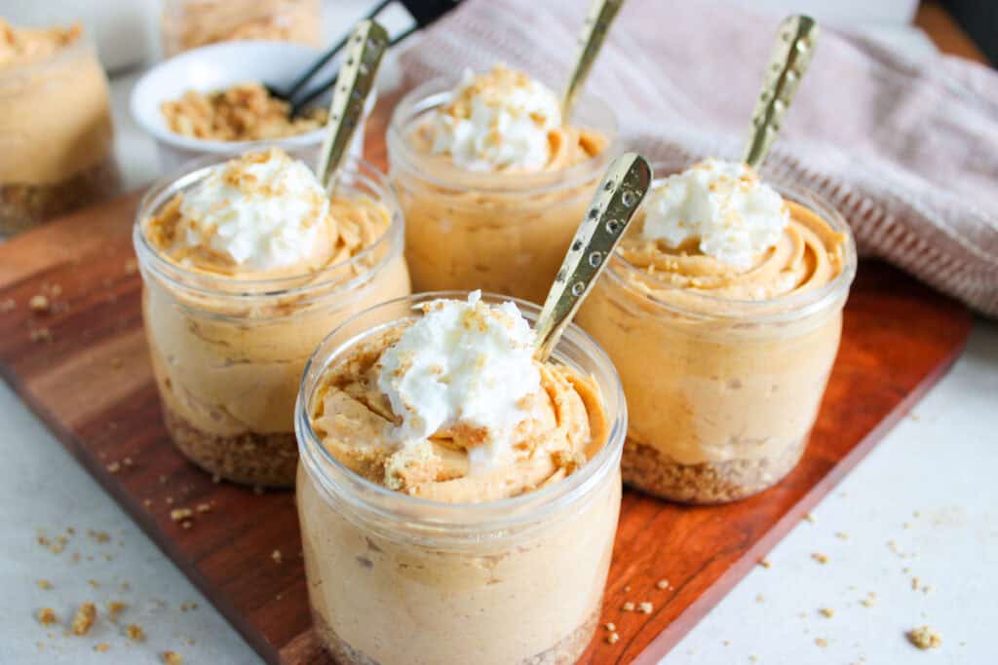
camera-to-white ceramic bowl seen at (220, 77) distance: 58.7 centimetres.
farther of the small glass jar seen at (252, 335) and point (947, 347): Point (947, 347).
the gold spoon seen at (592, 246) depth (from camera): 38.5 centimetres.
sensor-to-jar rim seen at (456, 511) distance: 34.7 centimetres.
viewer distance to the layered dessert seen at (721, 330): 40.7 centimetres.
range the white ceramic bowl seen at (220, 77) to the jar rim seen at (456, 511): 29.1 centimetres.
